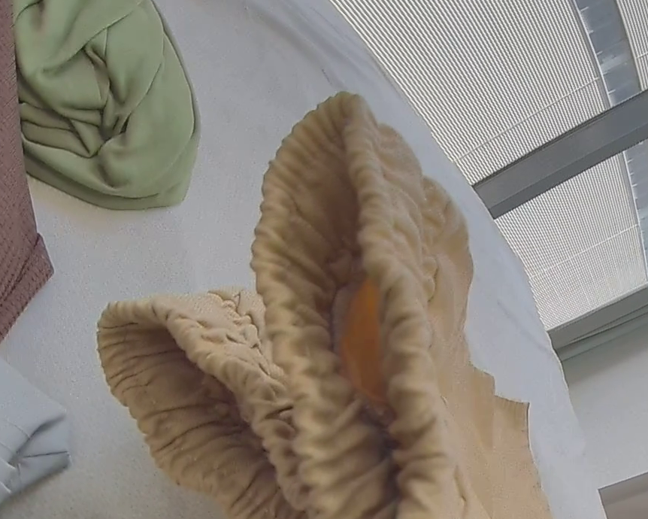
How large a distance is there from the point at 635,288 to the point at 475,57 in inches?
59.32

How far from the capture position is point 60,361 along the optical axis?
0.113 meters

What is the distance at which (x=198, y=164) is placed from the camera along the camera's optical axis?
214mm

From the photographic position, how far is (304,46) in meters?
0.474

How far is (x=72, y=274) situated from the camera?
0.433ft

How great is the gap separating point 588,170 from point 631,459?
4.535 ft

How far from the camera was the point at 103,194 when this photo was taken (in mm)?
152

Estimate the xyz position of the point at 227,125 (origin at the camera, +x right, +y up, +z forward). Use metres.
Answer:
(-0.064, 0.088, 0.254)

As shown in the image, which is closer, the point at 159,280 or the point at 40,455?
the point at 40,455

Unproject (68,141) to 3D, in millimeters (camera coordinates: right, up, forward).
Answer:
(-100, 48, 141)

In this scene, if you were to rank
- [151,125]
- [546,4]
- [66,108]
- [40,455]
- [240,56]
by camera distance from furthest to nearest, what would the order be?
[546,4], [240,56], [151,125], [66,108], [40,455]

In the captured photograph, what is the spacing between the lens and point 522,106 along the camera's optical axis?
1.226m

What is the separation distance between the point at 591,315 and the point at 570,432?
47.38 inches

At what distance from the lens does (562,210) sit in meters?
1.416

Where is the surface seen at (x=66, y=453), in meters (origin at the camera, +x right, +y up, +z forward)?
(-0.078, -0.053, 0.097)

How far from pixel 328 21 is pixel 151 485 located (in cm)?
80.0

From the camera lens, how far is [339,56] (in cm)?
61.7

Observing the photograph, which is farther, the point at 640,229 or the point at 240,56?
the point at 640,229

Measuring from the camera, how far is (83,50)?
0.142 m

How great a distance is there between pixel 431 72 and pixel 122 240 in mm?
1228

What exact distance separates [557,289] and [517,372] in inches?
56.96

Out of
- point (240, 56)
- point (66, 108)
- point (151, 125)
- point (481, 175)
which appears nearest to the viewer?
point (66, 108)

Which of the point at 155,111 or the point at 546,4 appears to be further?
the point at 546,4
